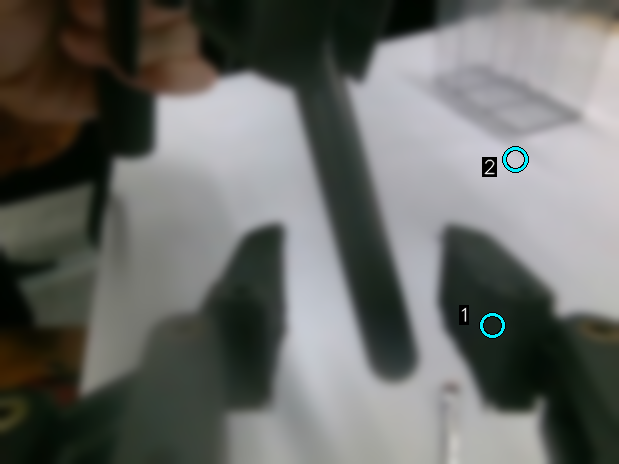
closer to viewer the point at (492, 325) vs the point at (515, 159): point at (492, 325)
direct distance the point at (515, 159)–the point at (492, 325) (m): 0.239
